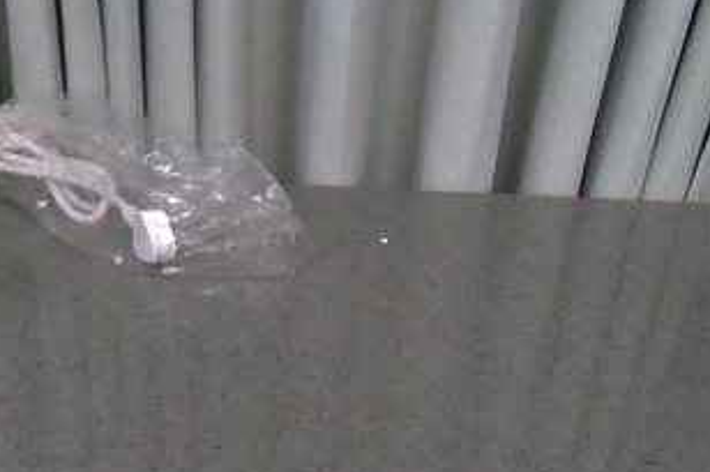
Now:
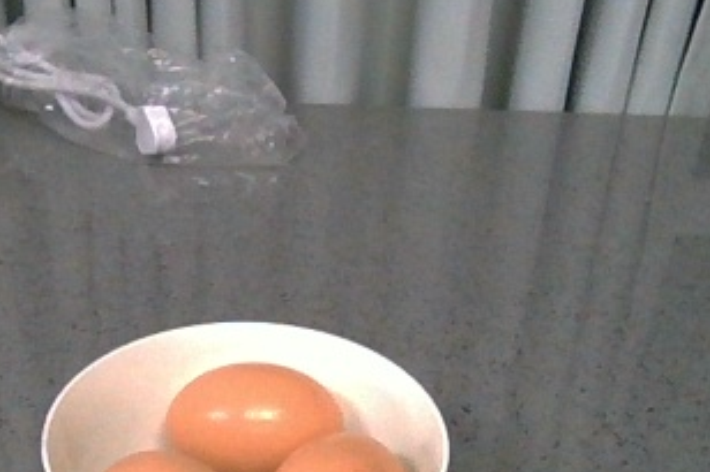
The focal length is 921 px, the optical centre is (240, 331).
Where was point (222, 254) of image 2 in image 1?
[228, 400]
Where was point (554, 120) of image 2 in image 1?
[567, 209]
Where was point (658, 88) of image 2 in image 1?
[679, 165]
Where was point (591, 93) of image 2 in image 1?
[610, 168]
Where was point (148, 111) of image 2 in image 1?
[146, 217]
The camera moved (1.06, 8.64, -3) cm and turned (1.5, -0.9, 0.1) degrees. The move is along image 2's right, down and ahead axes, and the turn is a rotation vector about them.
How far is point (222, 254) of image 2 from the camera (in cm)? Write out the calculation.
In image 1: (228, 400)
Lens distortion: small
Corrected for the turn = (228, 400) rotated by (-1.5, 0.9, -0.1) degrees = (243, 424)
Shift in y = 424 - 254 = 170 px
Pixels from centre = 424 - 331 = 93 px
Depth = (focal length · move down - pixels from centre · move ahead) / shift = (921 · 8.64 - 93 · (-3)) / 170 = (7957.44 - (-279)) / 170 = 8236.44 / 170 = 48.4 cm
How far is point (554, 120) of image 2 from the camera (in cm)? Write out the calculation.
In image 1: (567, 209)
Lens distortion: small
Corrected for the turn = (567, 209) rotated by (-1.5, 0.9, -0.1) degrees = (582, 232)
Shift in y = 232 - 120 = 112 px
Pixels from centre = 232 - 331 = -99 px
Depth = (focal length · move down - pixels from centre · move ahead) / shift = (921 · 8.64 - (-99) · (-3)) / 112 = (7957.44 - 297) / 112 = 7660.44 / 112 = 68.4 cm
